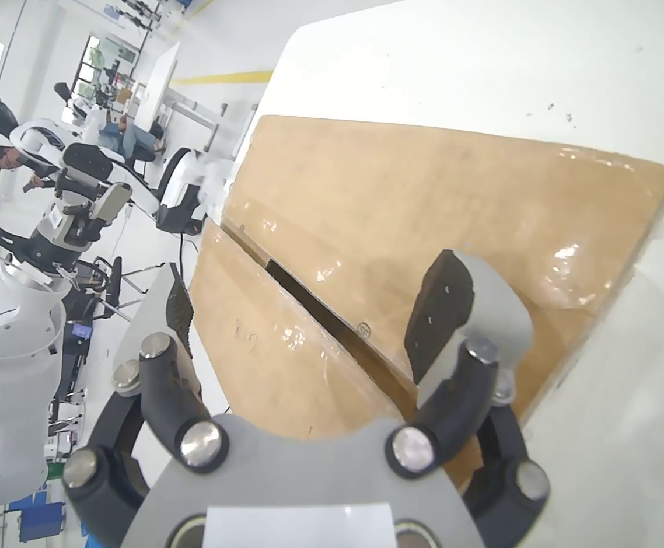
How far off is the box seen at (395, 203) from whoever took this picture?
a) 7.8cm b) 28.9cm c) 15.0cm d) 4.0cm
c)

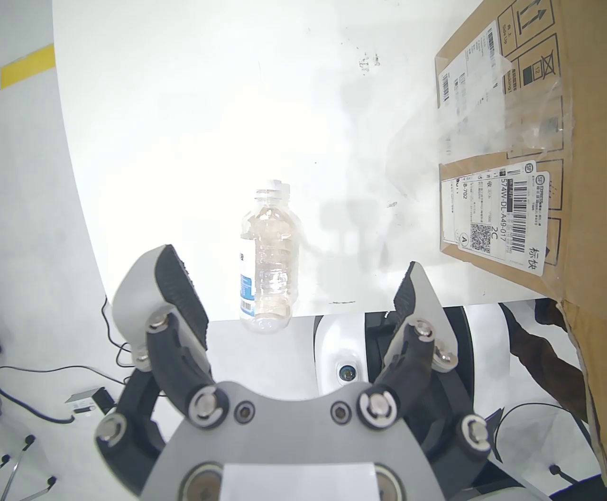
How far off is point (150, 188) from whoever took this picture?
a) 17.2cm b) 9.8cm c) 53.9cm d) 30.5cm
d)

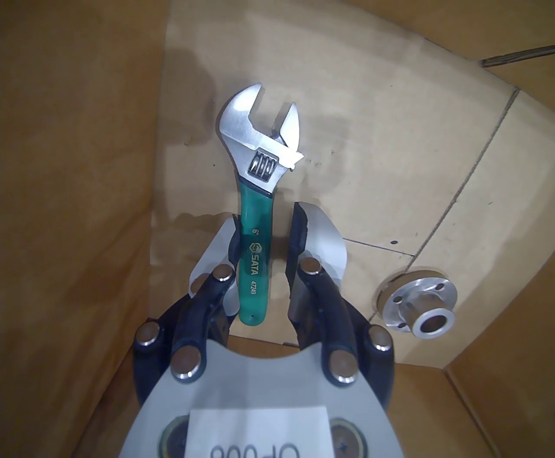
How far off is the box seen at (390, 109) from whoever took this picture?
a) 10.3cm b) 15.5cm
a)

